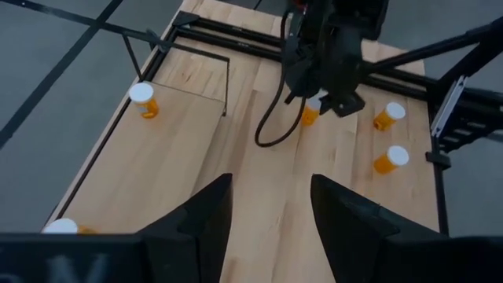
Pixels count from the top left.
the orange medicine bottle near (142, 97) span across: 3.7 cm
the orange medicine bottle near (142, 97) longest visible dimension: 7.3 cm
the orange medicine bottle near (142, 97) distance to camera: 47.9 cm
